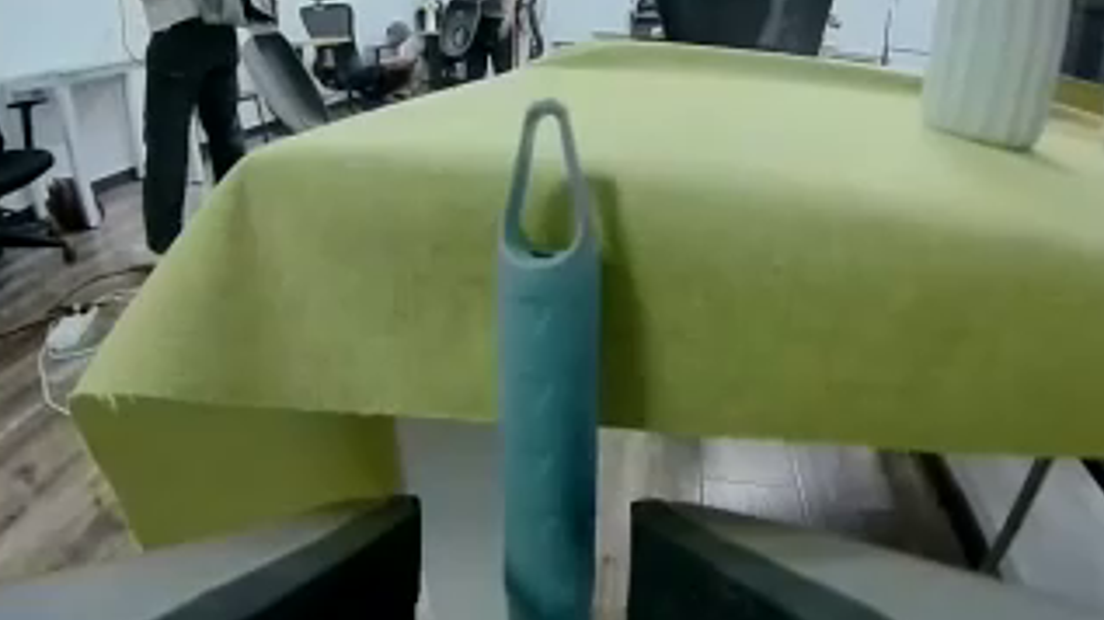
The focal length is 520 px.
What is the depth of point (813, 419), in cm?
9.5
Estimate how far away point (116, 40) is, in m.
2.43
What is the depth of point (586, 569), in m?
0.10
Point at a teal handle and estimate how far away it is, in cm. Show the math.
Position in the image: (548, 294)
Edge pixels: (499, 381), (597, 381)
Size in pixels = 597 - 499 = 98 px
Real size: about 1.9 cm
Distance = focal length * real size / size in pixels = 520 * 1.9 / 98 = 10.1 cm
